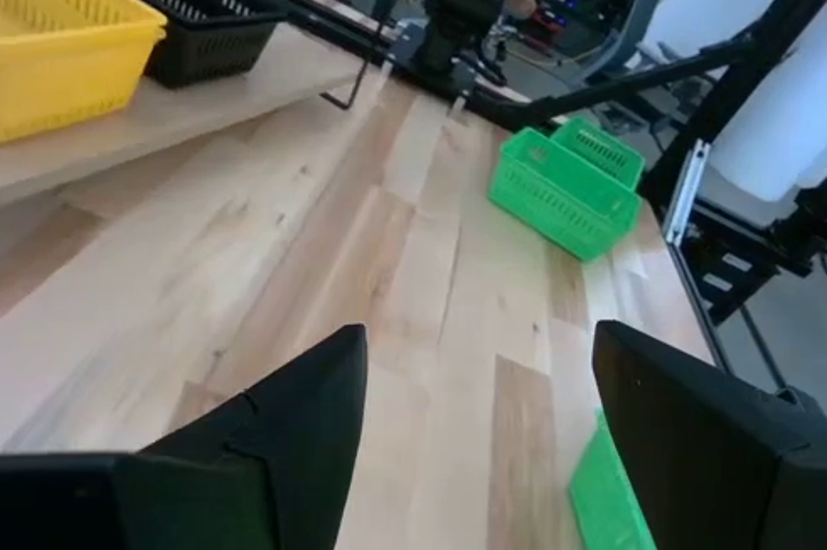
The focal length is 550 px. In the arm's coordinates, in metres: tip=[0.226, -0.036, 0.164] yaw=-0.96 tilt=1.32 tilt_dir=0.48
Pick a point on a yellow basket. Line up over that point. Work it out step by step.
Yellow basket: pixel (22, 39)
Where the gripper would land: below the image
Offset right in the image ≈ -0.181 m
Offset up in the image ≈ 0.176 m
Image right, in the arm's axes = (cos(yaw), sin(yaw)) = (cos(-0.96), sin(-0.96)) = (0.574, -0.819)
Image up, in the arm's axes = (-sin(yaw), cos(yaw)) = (0.819, 0.574)
Move = offset right × image right + offset up × image up = -0.181 × (0.574, -0.819) + 0.176 × (0.819, 0.574) = (0.040, 0.249) m
New position = tip + move = (0.226, -0.036) + (0.040, 0.249) = (0.266, 0.213) m
Length of the move = √(0.040² + 0.249²) = 0.252 m
Lined up already (within 0.02 m)? 0.252 ≥ 0.02, so no
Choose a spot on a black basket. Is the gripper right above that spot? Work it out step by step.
Black basket: pixel (219, 27)
Where the gripper would land: below the image
Offset right in the image ≈ -0.136 m
Offset up in the image ≈ 0.324 m
Image right, in the arm's axes = (cos(yaw), sin(yaw)) = (cos(-0.96), sin(-0.96)) = (0.574, -0.819)
Image up, in the arm's axes = (-sin(yaw), cos(yaw)) = (0.819, 0.574)
Move = offset right × image right + offset up × image up = -0.136 × (0.574, -0.819) + 0.324 × (0.819, 0.574) = (0.187, 0.297) m
New position = tip + move = (0.226, -0.036) + (0.187, 0.297) = (0.413, 0.261) m
Length of the move = √(0.187² + 0.297²) = 0.351 m
Lined up (within 0.02 m)? 0.351 ≥ 0.02, so no
